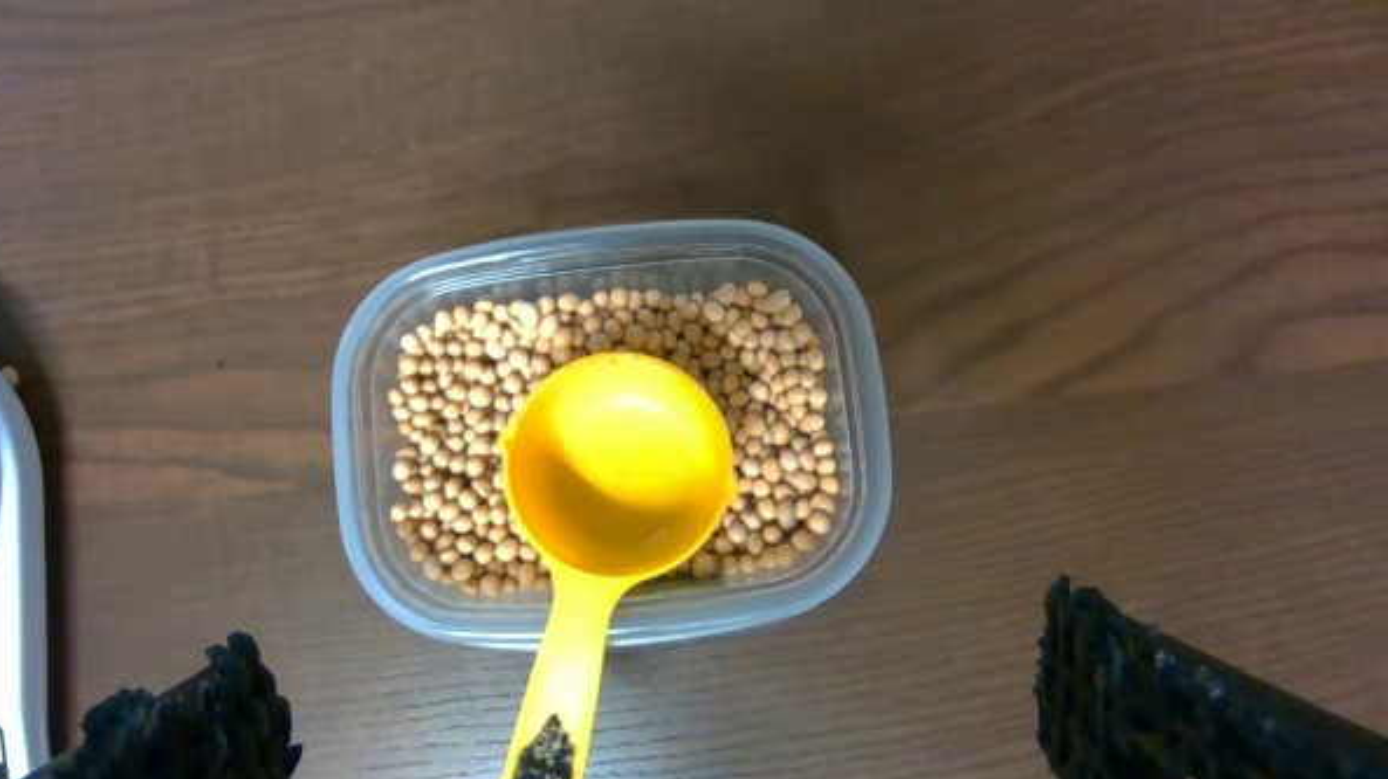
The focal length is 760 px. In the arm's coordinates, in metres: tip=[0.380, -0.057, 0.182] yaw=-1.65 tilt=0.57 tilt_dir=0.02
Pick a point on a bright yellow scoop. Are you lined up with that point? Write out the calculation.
Bright yellow scoop: at (621, 487)
Where the gripper would land: (662, 600)
Offset right in the picture ≈ -0.013 m
Offset up in the picture ≈ 0.033 m
Picture right, in the arm's axes = (cos(yaw), sin(yaw)) = (cos(-1.65), sin(-1.65)) = (-0.079, -0.997)
Picture up, in the arm's axes = (-sin(yaw), cos(yaw)) = (0.997, -0.079)
Move = offset right * picture right + offset up * picture up = -0.013 * (-0.079, -0.997) + 0.033 * (0.997, -0.079) = (0.034, 0.010) m
Goal = tip + move = (0.380, -0.057) + (0.034, 0.010) = (0.414, -0.047) m
Length of the move = sqrt(0.034^2 + 0.010^2) = 0.035 m
Lined up (within 0.02 m)? 0.035 >= 0.02, so no
